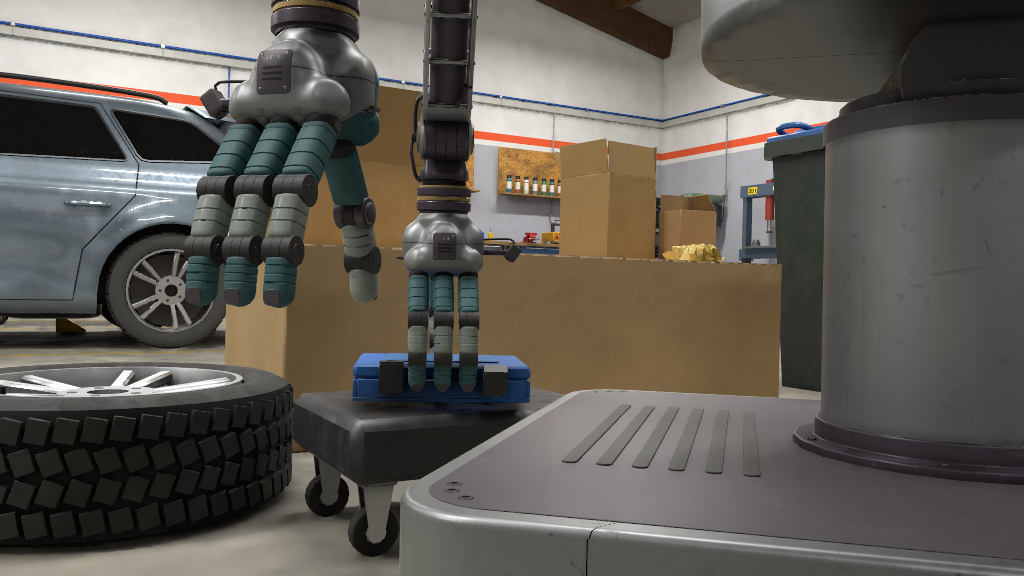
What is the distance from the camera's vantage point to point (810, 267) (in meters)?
3.224

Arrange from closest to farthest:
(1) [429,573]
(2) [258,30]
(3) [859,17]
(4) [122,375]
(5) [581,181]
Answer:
(1) [429,573] < (3) [859,17] < (4) [122,375] < (5) [581,181] < (2) [258,30]

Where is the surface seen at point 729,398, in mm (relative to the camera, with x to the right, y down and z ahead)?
(221, 112, 843)

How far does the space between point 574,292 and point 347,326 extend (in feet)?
2.069

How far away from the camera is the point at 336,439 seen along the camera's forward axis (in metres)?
1.173

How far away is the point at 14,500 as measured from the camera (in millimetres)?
1143

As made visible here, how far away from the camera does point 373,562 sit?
114.8 cm

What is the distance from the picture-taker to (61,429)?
1.153 meters

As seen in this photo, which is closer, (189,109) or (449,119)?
(449,119)

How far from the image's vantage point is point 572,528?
38.3cm

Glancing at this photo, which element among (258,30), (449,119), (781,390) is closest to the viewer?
(449,119)

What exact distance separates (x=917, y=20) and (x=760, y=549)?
35.7cm

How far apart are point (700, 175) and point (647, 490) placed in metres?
11.231

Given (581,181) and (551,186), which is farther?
(551,186)

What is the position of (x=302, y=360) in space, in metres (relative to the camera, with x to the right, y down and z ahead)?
(-0.469, 0.162, 1.861)

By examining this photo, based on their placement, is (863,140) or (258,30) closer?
(863,140)

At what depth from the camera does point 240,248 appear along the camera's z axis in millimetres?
683

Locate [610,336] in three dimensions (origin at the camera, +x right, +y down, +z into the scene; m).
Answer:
(0.270, 0.133, 2.278)

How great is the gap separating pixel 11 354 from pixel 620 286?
319.7cm

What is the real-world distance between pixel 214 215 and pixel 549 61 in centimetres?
1077.1

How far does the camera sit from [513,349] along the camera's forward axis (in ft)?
6.982

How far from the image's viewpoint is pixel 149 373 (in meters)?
1.664

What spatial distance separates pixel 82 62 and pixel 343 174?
8.812 m
